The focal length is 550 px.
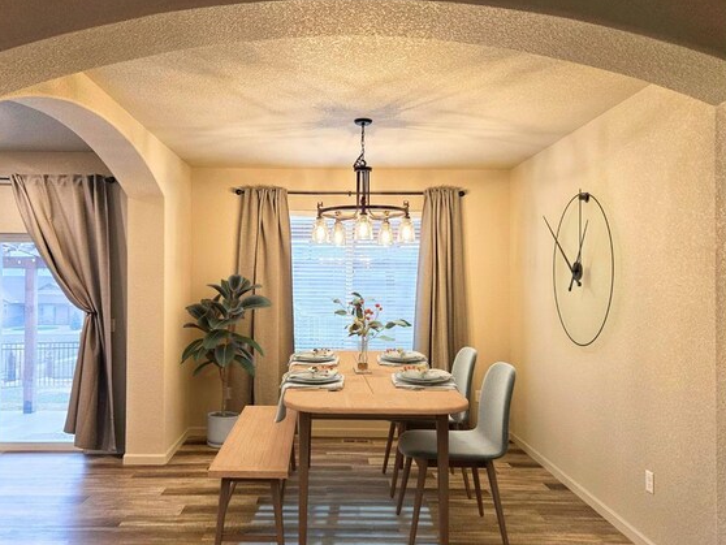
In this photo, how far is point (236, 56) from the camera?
250 centimetres

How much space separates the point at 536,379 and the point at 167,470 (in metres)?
2.95

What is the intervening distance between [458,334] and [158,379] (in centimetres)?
258

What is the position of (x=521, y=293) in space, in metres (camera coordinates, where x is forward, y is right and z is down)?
(4.79, 1.37, 0.18)

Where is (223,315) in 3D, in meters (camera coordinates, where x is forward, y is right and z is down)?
(4.58, -1.18, 0.36)

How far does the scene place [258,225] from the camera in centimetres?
491

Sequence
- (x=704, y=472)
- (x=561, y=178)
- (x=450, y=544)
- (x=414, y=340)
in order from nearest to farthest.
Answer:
(x=704, y=472) < (x=450, y=544) < (x=561, y=178) < (x=414, y=340)

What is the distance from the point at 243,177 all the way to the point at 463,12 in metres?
3.71

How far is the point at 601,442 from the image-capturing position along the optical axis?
131 inches

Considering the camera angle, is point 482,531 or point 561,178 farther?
point 561,178

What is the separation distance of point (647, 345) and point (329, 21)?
229 cm

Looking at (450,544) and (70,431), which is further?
(70,431)

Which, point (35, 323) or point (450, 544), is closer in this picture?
point (450, 544)

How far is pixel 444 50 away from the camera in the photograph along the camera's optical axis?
246 cm

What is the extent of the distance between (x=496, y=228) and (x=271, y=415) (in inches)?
106

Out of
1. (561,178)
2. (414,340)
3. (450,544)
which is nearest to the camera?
(450,544)

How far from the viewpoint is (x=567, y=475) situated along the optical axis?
3791 mm

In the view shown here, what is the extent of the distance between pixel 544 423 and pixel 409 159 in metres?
2.37

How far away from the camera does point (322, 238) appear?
3.63 m

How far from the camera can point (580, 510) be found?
3.38 m

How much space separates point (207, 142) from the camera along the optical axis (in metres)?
4.07

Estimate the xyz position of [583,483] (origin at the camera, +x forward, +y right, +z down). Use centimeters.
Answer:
(357, 142, 136)

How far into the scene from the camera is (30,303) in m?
4.47
